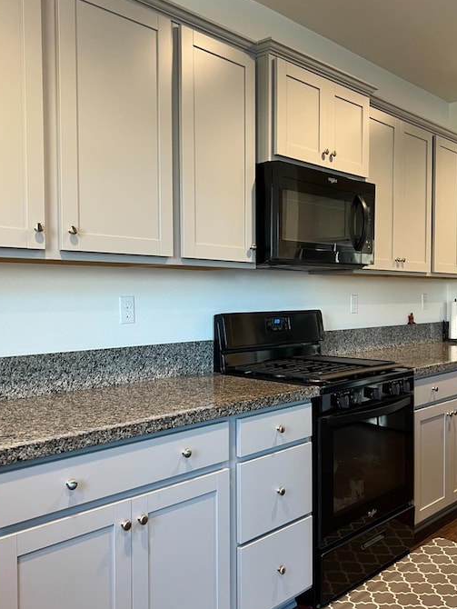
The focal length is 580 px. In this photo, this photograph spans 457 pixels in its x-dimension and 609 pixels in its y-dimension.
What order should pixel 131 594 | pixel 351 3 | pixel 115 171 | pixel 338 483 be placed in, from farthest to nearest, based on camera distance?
pixel 351 3 > pixel 338 483 > pixel 115 171 > pixel 131 594

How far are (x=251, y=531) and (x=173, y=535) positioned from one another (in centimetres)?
35

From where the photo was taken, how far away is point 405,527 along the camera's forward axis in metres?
2.72

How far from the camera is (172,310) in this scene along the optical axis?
8.25 ft

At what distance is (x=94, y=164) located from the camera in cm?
191

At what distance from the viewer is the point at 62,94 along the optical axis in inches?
72.0

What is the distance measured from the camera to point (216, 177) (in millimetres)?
2305

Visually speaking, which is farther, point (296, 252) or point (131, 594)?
point (296, 252)

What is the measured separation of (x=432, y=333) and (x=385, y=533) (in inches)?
79.0

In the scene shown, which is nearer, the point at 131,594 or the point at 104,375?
the point at 131,594

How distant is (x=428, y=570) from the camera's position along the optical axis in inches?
103

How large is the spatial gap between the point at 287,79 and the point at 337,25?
0.83 m

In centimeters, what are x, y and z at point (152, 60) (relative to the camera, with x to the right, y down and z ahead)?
(-27, -87, 208)

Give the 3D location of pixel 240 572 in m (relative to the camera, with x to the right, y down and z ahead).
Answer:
(0.04, 0.91, 1.95)

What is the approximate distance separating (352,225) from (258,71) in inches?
34.7

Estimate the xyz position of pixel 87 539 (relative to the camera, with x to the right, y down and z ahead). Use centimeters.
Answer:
(-37, 62, 154)

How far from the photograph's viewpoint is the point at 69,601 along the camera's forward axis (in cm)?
151

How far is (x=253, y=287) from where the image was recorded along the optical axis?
289cm

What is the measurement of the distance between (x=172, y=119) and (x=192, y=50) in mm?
279

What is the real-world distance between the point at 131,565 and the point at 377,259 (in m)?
2.17

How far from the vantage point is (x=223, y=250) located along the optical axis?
2.33 meters

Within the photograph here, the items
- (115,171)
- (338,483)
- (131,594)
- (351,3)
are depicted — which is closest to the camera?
(131,594)

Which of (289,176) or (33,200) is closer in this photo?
(33,200)
